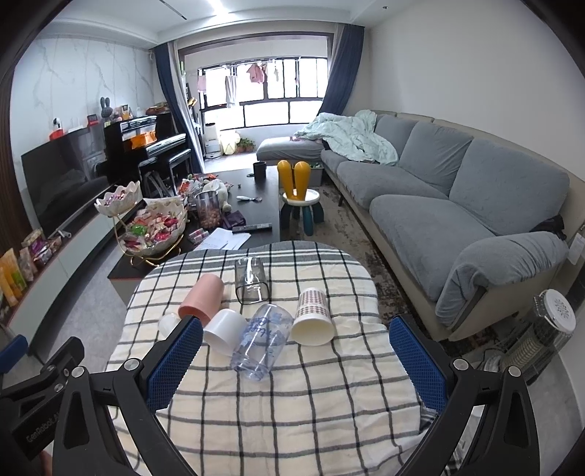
**What's the as-the-crow-flies distance from point (x=260, y=209) to the grey sofa at (x=457, y=198), in cm?**
115.9

**I need the depth offset of the grey sofa at (x=457, y=198) relative to point (x=402, y=427), please. Use cm.**
85.6

**depth from camera for point (x=140, y=109)
Use cm.**
208.7

**Distance from point (x=378, y=260) to point (x=140, y=109), in cm?**
341.2

**Distance of point (x=290, y=80) from the lens, in cm?**
352.2

**Which is closer: point (x=260, y=209), point (x=378, y=260)?**
point (x=260, y=209)

**I want to know how far point (x=473, y=315) is from the camera. Use cm.**
48.2

